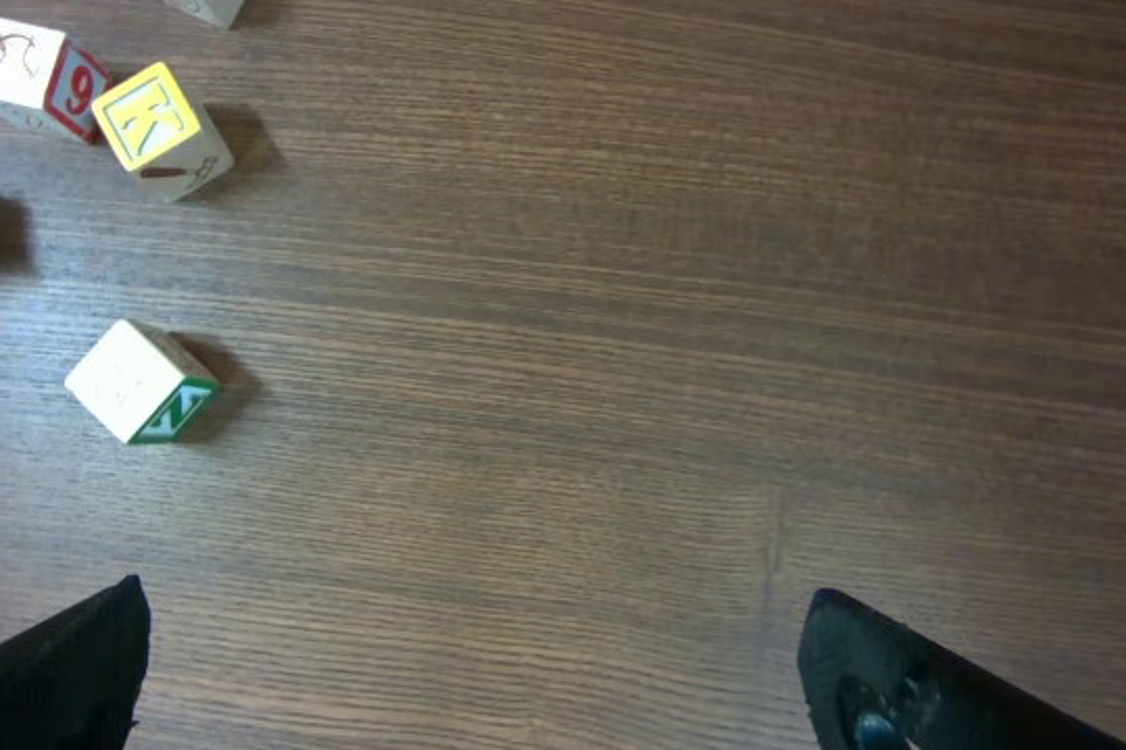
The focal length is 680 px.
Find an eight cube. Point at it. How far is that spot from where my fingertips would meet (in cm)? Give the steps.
Where the fingertips would meet: at (473, 620), depth ~ 9.5 cm
Eight cube: at (140, 384), depth ~ 21.8 cm
Ahead = object depth - fingertip depth = 21.8 - 9.5 = 12.3 cm
Right of the fingertips ~ -10.8 cm
Down from the fingertips ~ -3.1 cm
Total distance = sqrt(ahead**2 + right**2 + down**2) = sqrt(12.3**2 + (-10.8)**2 + (-3.1)**2) = 16.7 cm
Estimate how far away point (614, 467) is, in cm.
24.0
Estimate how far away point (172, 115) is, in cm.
22.7
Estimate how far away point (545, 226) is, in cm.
25.0
